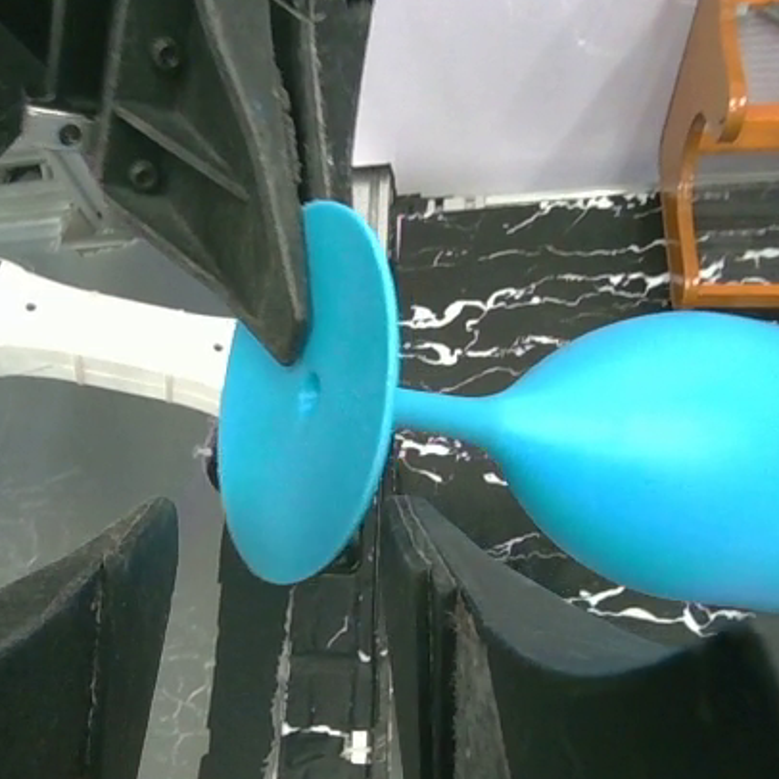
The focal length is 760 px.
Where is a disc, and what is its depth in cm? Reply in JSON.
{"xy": [304, 440], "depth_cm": 14.9}
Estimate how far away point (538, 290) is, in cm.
64.7
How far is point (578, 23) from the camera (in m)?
0.588
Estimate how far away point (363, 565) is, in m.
0.572
